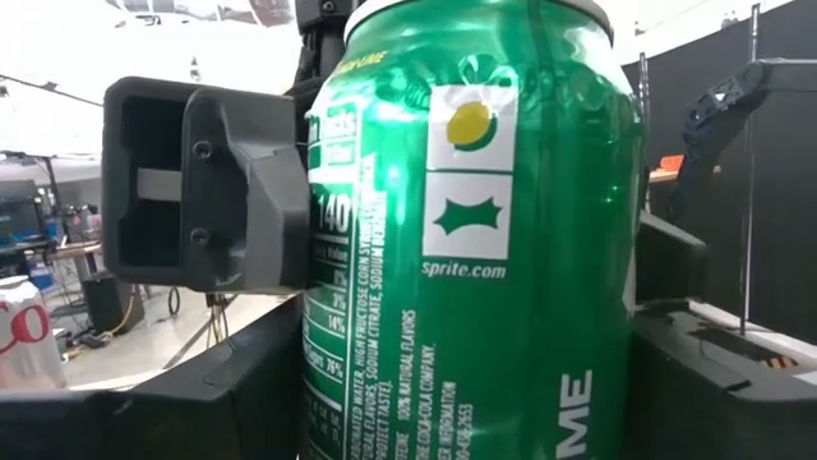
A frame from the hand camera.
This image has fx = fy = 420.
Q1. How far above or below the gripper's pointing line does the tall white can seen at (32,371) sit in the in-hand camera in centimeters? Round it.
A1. 17 down

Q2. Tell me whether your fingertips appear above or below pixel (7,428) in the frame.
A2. above

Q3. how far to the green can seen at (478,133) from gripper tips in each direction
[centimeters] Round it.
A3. 0 to the right; 5 up; 3 back

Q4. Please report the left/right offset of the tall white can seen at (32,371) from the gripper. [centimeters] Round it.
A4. 33 to the left

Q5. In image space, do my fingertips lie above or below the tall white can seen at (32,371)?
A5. above

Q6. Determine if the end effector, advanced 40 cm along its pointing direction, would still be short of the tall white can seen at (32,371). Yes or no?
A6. no

